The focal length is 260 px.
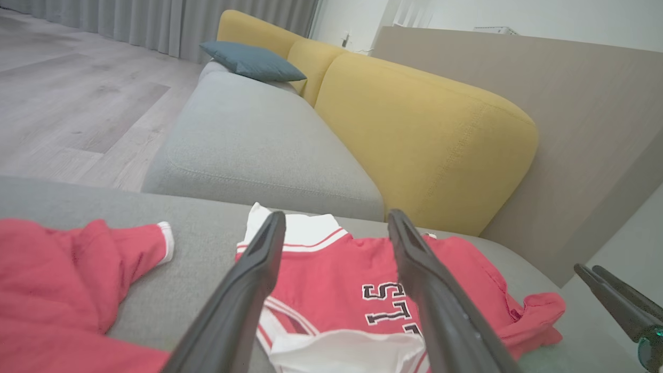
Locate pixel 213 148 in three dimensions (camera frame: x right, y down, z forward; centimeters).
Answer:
(-25.3, -8.1, 56.5)

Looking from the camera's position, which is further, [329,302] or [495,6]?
[495,6]

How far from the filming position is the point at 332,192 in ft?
2.055

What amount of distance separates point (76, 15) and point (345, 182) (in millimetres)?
3716

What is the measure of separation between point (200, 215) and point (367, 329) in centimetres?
24.9

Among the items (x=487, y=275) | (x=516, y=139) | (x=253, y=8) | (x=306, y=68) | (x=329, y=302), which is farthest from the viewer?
(x=253, y=8)

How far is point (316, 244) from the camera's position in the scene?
35.3 cm

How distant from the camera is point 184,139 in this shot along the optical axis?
574 mm

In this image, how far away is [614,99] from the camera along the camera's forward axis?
22.80 inches

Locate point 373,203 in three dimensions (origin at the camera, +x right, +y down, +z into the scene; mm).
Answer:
(113, 46, 691)

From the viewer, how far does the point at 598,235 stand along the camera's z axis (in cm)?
65.9

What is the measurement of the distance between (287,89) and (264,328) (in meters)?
1.577

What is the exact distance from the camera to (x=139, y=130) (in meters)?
1.250

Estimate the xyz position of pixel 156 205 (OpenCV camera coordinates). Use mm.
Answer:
(-227, 24, 336)

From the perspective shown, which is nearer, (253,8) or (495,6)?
(495,6)

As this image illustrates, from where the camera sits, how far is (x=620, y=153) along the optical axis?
55.4cm

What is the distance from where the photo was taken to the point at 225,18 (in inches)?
93.61

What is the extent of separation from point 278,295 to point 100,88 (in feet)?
6.381

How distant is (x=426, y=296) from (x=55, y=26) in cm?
389.3

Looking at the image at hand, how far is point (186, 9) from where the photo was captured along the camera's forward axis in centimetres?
287.6

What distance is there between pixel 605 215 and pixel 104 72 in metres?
2.697

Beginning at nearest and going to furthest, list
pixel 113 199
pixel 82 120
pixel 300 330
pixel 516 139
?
pixel 300 330 → pixel 113 199 → pixel 516 139 → pixel 82 120

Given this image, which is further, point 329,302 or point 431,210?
point 431,210
